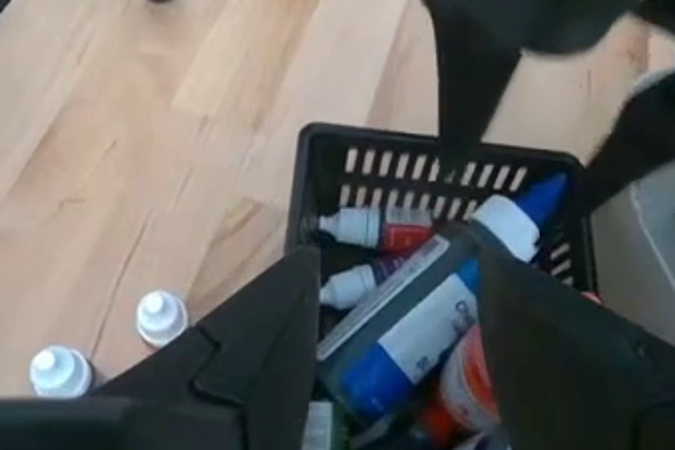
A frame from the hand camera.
Could the gripper sweep through the whole left half of the photo and hit the blue nozzle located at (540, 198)?

no

Which side should I shove the blue nozzle from, left or right, so it slides out of the frame across the closer side edge?

left

